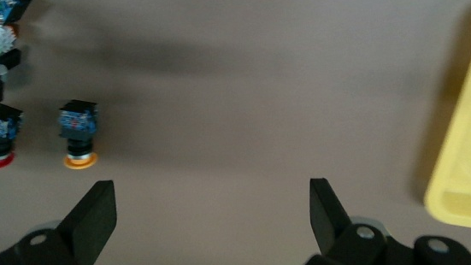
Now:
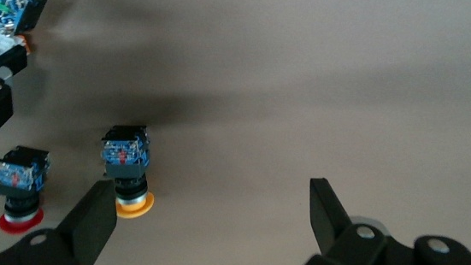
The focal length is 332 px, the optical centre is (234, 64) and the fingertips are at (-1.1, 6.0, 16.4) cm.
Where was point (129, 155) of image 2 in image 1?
[79, 123]
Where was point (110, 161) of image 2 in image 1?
[65, 125]
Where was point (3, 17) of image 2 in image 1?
out of view
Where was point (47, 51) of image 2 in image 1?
[28, 38]
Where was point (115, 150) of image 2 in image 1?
[69, 118]
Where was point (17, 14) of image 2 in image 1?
[6, 11]
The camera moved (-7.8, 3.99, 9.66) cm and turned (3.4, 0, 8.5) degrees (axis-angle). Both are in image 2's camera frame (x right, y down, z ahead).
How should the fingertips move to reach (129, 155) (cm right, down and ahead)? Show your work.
Match in image 1: (79, 123)
Lens distortion: small
Without the rotation = (79, 123) rotated by (-3.4, 0, -8.5) degrees = (89, 166)
Parallax in x = 89 − 129 = -40 px
Pixels from centre = 89 − 234 = -145 px
Depth = (focal length × move right − pixels from centre × move ahead) / parallax = (332 × (-7.8) − (-145) × 9.66) / (-40) = (-2589.6 − (-1400.7)) / (-40) = -1188.9 / (-40) = 29.7 cm
Right of the camera = (x − centre x) × depth / focal length = (129 − 234) × 29.7 / 332 = -9.4 cm
Down from the camera = (y − centre y) × depth / focal length = (155 − 64) × 29.7 / 332 = 8.1 cm
From the fingertips = (right, down, depth) − fingertips = (-9.4, 8.1, 29.7) − (-1.1, 6.0, 16.4) = (-8.3, 2.1, 13.3) cm
Between the fingers? no
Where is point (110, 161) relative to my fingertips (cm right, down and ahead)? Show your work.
Match in image 1: (65, 125)
Lens distortion: small
Without the rotation = (65, 125) rotated by (-3.4, 0, -8.5) degrees = (75, 170)
Parallax in x = 75 − 110 = -35 px
Pixels from centre = 75 − 234 = -159 px
Depth = (focal length × move right − pixels from centre × move ahead) / parallax = (332 × (-7.8) − (-159) × 9.66) / (-35) = (-2589.6 − (-1535.94)) / (-35) = -1053.66 / (-35) = 30.1 cm
Right of the camera = (x − centre x) × depth / focal length = (110 − 234) × 30.1 / 332 = -11.2 cm
Down from the camera = (y − centre y) × depth / focal length = (161 − 64) × 30.1 / 332 = 8.8 cm
From the fingertips = (right, down, depth) − fingertips = (-11.2, 8.8, 30.1) − (-1.1, 6.0, 16.4) = (-10.1, 2.8, 13.7) cm
Between the fingers? no
